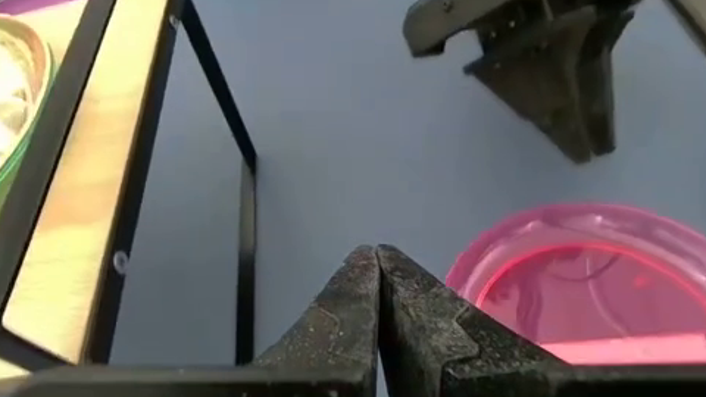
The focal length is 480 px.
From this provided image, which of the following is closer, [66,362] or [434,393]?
[434,393]

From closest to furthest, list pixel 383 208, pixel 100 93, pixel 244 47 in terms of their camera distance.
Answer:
pixel 100 93 → pixel 383 208 → pixel 244 47

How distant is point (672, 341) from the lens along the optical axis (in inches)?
9.00

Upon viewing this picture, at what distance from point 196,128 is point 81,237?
0.800ft

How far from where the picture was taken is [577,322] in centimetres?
24.1

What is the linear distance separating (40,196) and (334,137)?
0.242 meters

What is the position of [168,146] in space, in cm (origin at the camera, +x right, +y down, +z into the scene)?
(-14.6, -4.1, 36.9)

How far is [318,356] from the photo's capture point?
60mm

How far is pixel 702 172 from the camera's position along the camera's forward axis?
0.276 meters

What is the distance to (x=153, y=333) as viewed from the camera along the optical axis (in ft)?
0.919

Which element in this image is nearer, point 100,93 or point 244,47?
point 100,93

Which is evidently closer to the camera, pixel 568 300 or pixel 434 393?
pixel 434 393

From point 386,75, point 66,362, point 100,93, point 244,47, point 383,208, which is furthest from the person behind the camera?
point 244,47

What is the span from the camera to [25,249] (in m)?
0.105

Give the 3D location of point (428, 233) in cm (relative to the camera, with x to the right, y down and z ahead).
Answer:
(4.4, 2.0, 28.5)

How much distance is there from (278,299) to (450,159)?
140mm

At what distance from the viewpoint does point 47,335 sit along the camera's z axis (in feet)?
0.415

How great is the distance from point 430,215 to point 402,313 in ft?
0.717

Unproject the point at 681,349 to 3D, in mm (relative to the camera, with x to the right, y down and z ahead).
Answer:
(152, 70, 226)

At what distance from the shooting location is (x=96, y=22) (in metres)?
0.153

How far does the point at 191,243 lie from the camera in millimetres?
312

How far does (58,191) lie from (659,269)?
0.900 feet

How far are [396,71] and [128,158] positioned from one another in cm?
25.1
